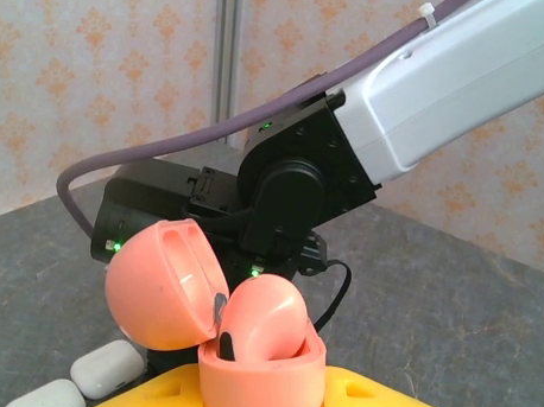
Prompt: the depth at the point at x=411, y=309? Tell me briefly.
Response: Roughly 21.8 in from the viewpoint.

Prompt: Does the camera see the point at x=220, y=18 from a shorter distance than the wall located at x=27, y=78? (Y/N)
Response: N.

Prompt: I'd like the distance from the camera to the point at x=538, y=315. Tell me briefly.
Response: About 22.4 in.

Prompt: Please report the distance between the lens and the point at x=377, y=27. Tell me briefly.
Response: Estimated at 29.1 in.

Prompt: Estimate how far from the lens the point at x=114, y=135 is. Answer in a sentence.
Response: The camera is 30.5 in from the point at x=114, y=135.

Prompt: Compare the depth of the point at x=88, y=322 and the point at x=292, y=222. Which is farther? Answer in a sentence.
Response: The point at x=88, y=322, it's more distant.

Prompt: Estimate the true distance between the point at x=377, y=27 and the wall located at x=27, y=78. Tell me briefly.
Response: About 20.3 in, straight-line.

